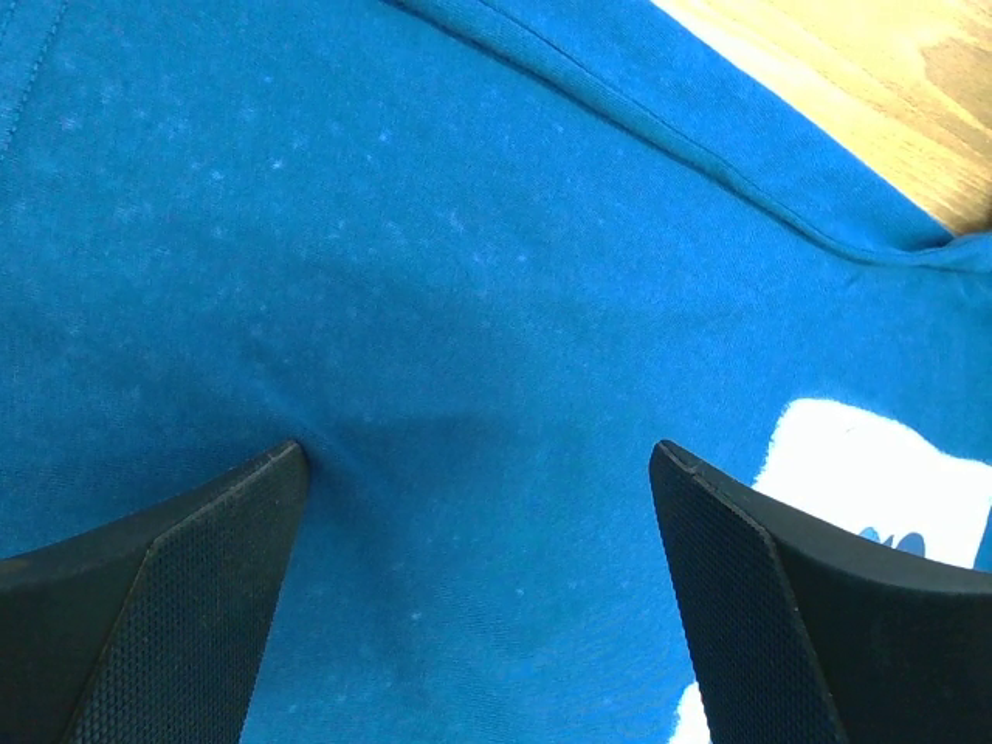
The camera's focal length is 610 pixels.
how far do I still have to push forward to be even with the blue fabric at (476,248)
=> 5.4 cm
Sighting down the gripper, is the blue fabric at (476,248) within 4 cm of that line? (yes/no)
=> yes
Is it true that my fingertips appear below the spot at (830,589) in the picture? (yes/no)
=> no
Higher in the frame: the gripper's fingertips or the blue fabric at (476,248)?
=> the blue fabric at (476,248)
